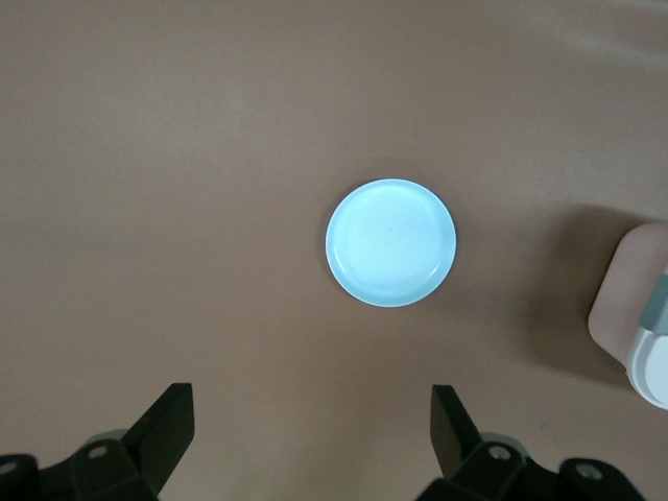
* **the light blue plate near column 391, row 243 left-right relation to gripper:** right
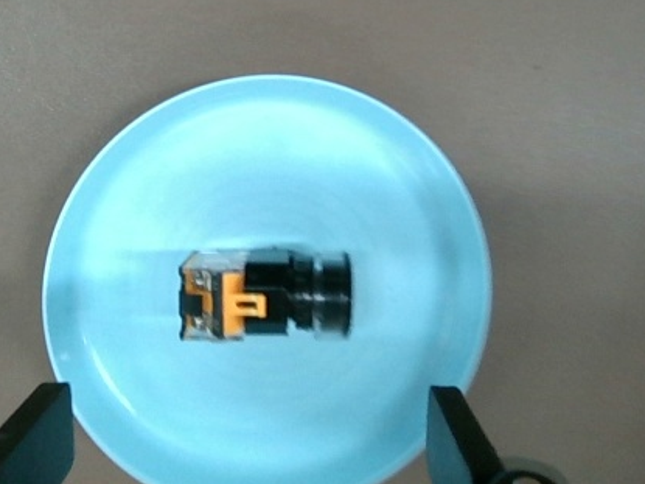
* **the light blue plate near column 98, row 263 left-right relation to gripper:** left
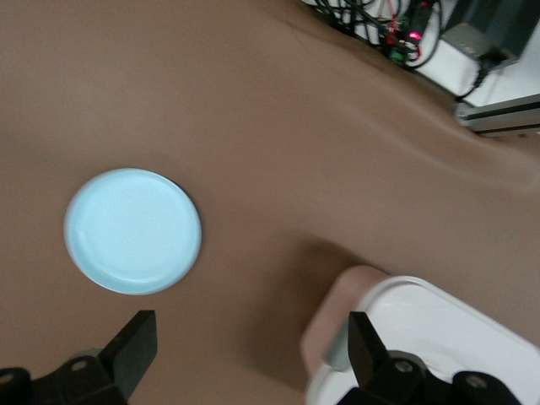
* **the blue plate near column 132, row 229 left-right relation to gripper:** left
